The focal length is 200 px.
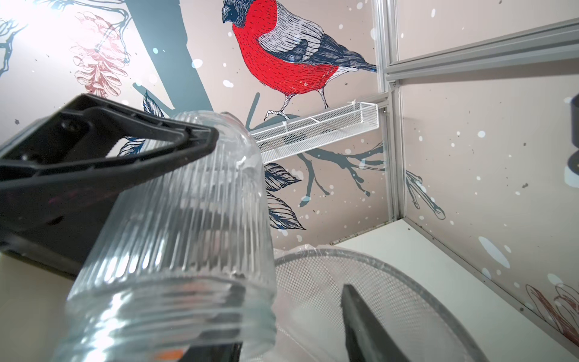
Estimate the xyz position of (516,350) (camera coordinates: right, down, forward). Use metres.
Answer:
(0.365, 0.259, 0.328)

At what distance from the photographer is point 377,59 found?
541 millimetres

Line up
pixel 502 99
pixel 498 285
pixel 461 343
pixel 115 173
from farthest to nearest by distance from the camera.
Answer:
pixel 498 285, pixel 502 99, pixel 461 343, pixel 115 173

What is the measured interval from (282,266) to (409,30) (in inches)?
21.56

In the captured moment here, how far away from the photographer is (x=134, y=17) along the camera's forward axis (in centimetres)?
42.3

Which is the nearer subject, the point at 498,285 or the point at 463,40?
the point at 463,40

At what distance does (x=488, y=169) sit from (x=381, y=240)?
30.2 centimetres

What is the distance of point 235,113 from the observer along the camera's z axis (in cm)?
52.1

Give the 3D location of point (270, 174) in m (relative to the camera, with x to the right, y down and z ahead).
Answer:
(-0.059, -0.011, 0.591)

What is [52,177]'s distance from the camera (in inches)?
2.86

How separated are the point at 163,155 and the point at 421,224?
0.721 m

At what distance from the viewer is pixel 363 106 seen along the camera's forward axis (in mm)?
522

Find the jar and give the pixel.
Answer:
[188, 234]

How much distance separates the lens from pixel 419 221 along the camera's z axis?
0.632 m

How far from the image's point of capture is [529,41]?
0.267 meters

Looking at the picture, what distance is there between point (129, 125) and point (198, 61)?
45.4 centimetres

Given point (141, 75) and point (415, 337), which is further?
point (141, 75)

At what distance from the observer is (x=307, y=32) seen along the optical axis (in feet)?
1.619
